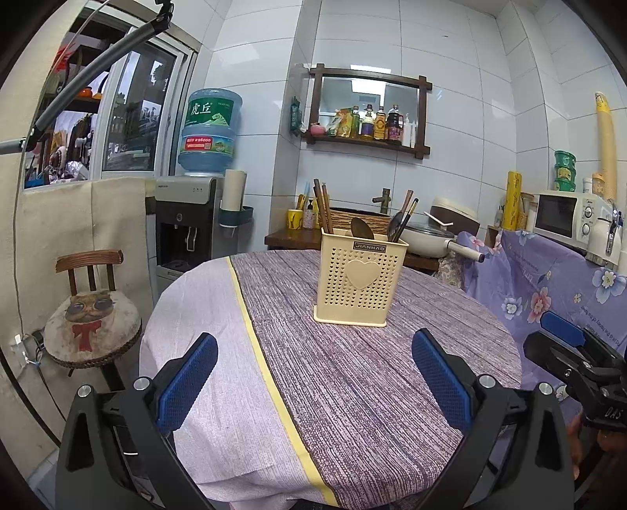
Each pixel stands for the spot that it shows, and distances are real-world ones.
Question: Measure point (258, 408) to point (264, 399), straight line.
Answer: 1.6 cm

Question: Please tell me the depth of point (392, 441) as seen from the camera.
Answer: 18.2 cm

Question: does point (246, 140) sit further than 160 cm away from the lens
(yes/no)
Answer: no

Question: Distance of point (270, 210) relative to point (410, 70)?
Answer: 129.3 cm

Question: I want to know how far point (264, 399) is from the camera.
Answer: 22.9 cm

Question: Which is further into the scene, point (410, 70) or point (258, 408)?
Answer: point (410, 70)

